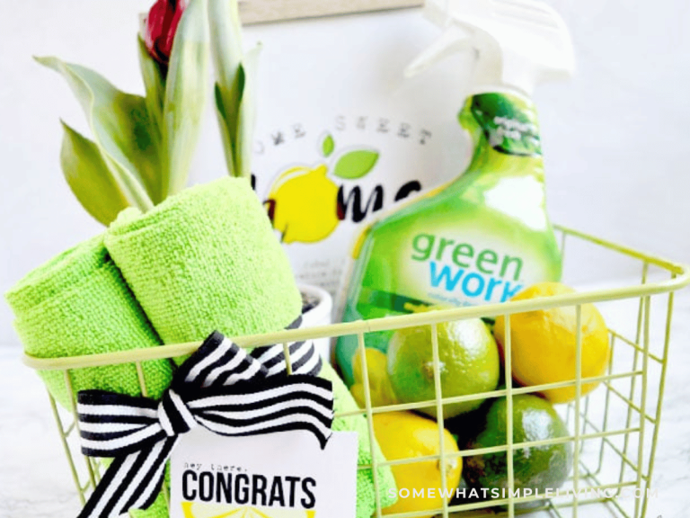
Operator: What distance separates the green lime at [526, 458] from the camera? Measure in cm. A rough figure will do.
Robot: 49
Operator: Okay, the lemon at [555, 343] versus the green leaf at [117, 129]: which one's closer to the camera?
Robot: lemon
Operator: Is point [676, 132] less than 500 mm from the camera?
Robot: No.
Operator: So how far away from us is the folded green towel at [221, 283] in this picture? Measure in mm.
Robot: 429
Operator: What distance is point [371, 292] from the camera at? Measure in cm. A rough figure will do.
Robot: 63
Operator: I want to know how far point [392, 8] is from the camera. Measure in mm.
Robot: 706
